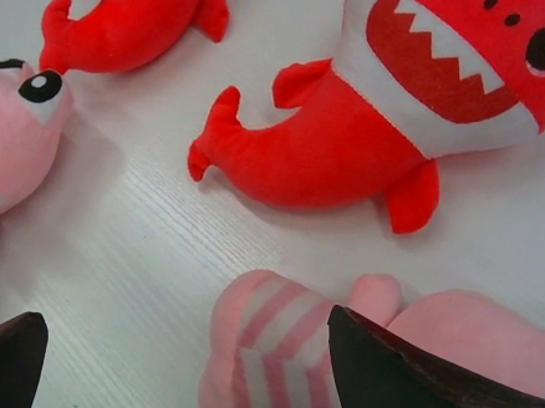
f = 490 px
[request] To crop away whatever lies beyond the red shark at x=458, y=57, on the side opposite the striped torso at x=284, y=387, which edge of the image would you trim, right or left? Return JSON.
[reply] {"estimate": "right"}
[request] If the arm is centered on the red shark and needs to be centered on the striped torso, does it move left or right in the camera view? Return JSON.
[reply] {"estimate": "left"}
